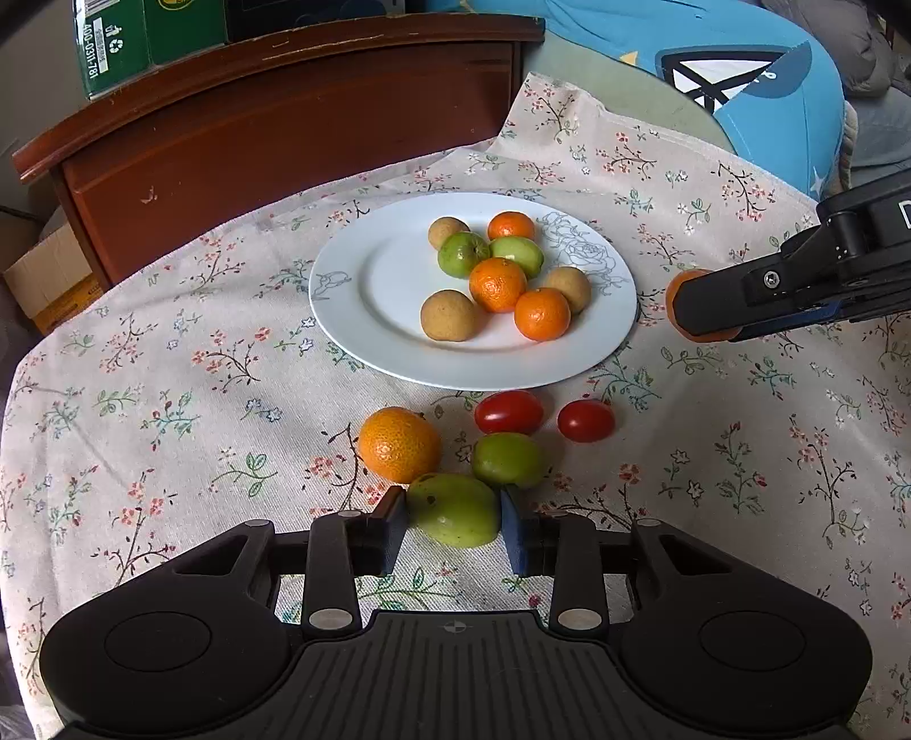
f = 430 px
Measured from the camera, the farther of the white plate and the small green fruit seen at column 508, row 459 is the white plate.
Side to side, the width of the loose tangerine is about 3 centimetres.
The larger green fruit seen at column 454, row 510 and the floral tablecloth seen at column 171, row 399 differ in depth, and the closer of them is the larger green fruit.
Relative to the camera, the loose tangerine sits at a depth of 16 centimetres.
